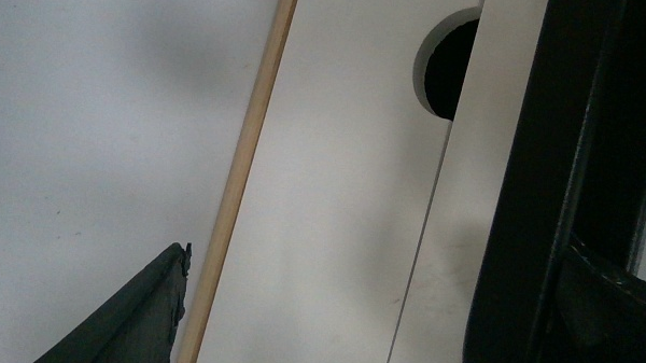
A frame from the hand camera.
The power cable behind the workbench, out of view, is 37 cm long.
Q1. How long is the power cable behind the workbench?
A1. 37 cm

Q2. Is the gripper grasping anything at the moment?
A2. No, it doesn't appear to be grasping anything.

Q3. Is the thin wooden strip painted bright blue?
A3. No, it is a light tan wood colour.

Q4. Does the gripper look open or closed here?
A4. The gripper looks open.

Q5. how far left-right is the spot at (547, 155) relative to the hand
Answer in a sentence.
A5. The sideways correction needed to align the end effector with the spot at (547, 155) is 1.6 inches right.

